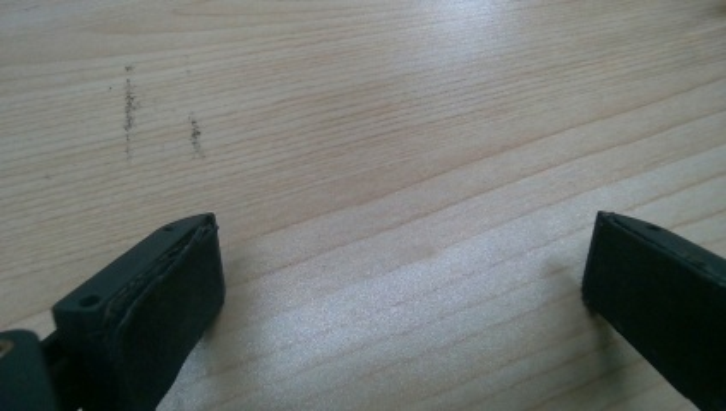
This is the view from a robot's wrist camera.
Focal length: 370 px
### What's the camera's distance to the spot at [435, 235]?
Approximately 114 mm

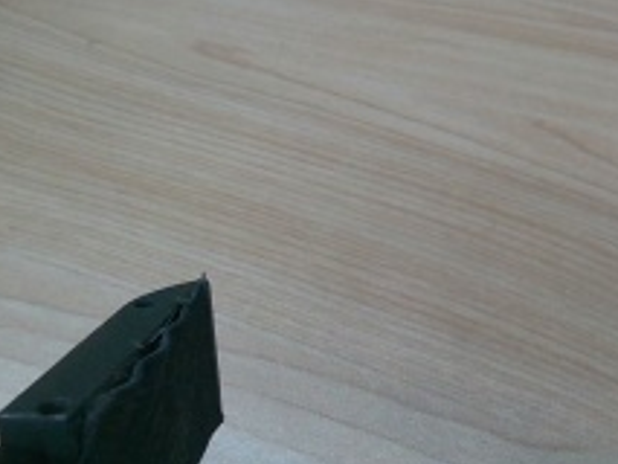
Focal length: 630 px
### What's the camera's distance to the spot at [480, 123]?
Approximately 188 mm

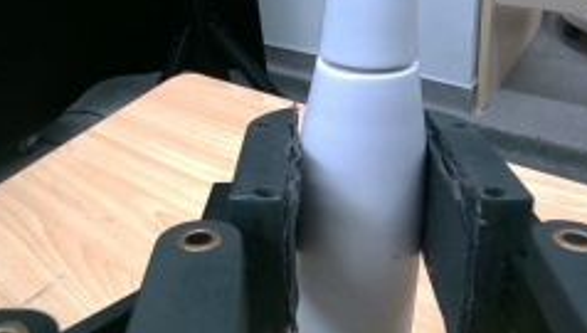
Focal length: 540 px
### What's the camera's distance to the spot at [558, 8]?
Approximately 1214 mm

